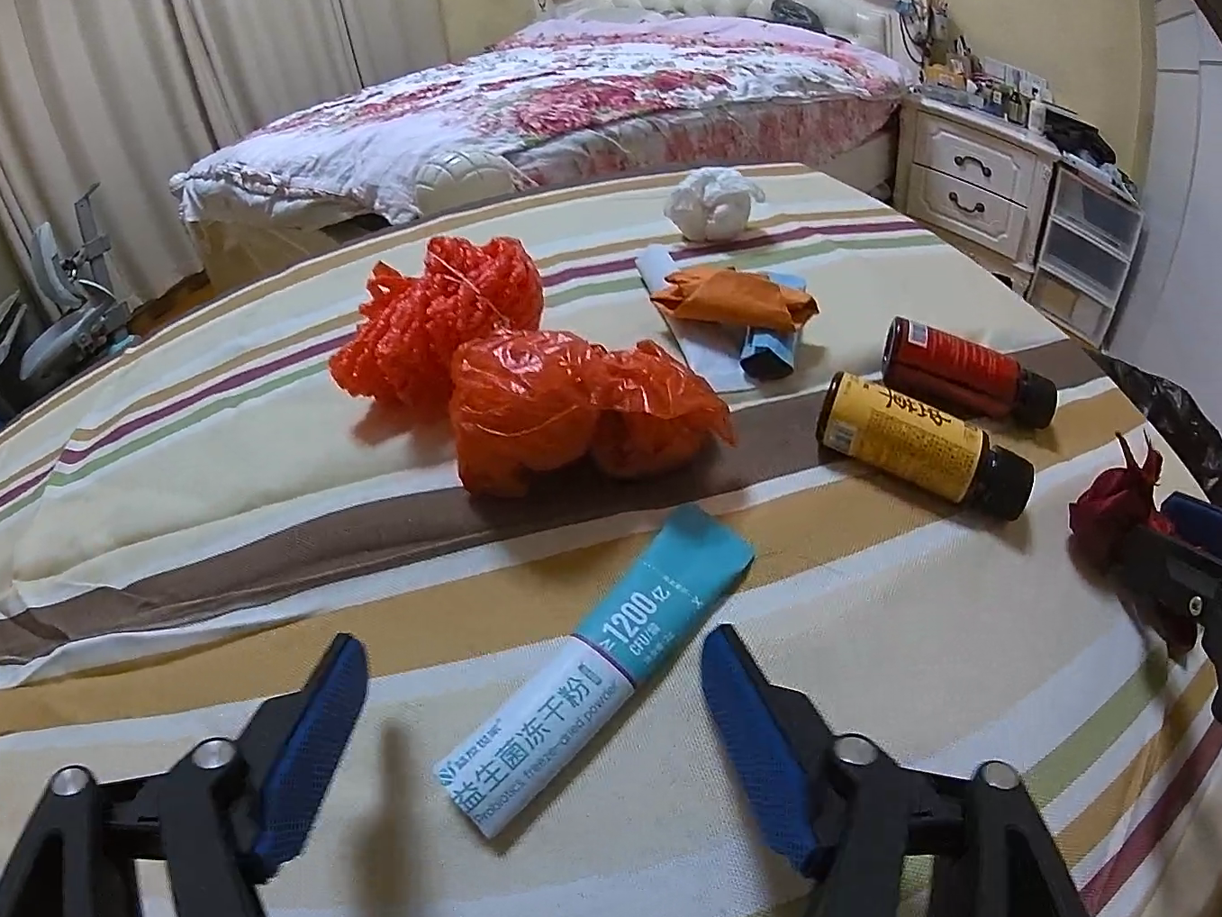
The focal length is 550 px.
The z-distance from the camera to the blue tube seen at (672,587) is 5.0 inches.
The blue tube seen at (672,587) measures 0.7 inches across.
In this photo, of the red bottle seen at (953,372) and the striped sheet seen at (152,559), the one closer to the camera is the red bottle.
